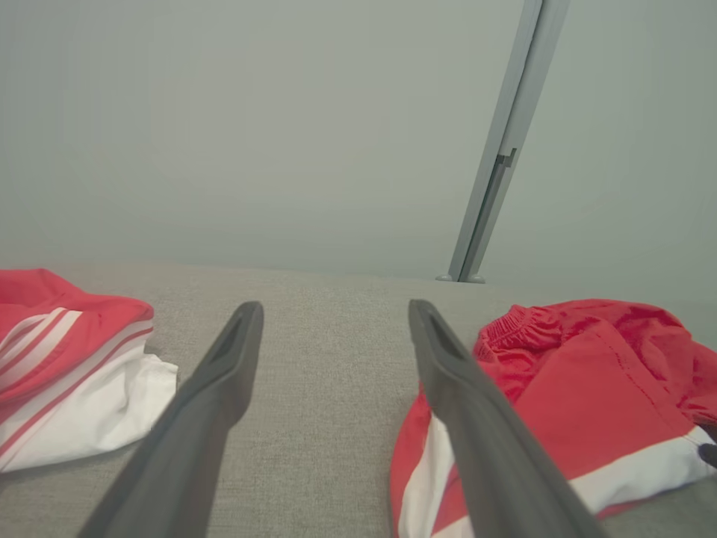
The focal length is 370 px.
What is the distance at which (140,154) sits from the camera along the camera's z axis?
566mm

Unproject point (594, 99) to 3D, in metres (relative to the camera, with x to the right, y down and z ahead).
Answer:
(0.409, -0.295, 0.651)

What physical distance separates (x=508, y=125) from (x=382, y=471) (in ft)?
2.09

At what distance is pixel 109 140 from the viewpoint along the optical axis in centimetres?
54.8

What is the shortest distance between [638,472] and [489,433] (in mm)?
196

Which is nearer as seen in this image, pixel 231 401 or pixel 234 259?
pixel 231 401

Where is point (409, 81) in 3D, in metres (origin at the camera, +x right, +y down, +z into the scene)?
(0.081, -0.297, 0.594)

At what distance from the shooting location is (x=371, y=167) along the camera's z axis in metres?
0.64

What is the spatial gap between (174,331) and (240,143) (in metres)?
0.40

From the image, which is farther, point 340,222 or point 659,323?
point 340,222

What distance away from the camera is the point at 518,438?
63mm

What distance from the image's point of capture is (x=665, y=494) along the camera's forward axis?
0.21m

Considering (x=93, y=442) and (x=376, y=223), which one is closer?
(x=93, y=442)

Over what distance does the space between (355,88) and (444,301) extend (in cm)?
38.2

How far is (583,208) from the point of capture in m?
0.74

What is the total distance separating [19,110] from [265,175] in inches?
14.55

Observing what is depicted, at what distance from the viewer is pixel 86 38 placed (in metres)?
0.49

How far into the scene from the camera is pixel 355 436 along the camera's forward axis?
0.724ft

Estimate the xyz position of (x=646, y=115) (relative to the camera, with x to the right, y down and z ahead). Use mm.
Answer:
(516, -276, 669)

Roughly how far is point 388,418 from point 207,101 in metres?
0.54

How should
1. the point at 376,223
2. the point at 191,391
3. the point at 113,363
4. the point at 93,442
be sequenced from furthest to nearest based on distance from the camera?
the point at 376,223 > the point at 113,363 > the point at 93,442 > the point at 191,391

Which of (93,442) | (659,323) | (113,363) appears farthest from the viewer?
(659,323)

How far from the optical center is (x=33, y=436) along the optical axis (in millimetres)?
167
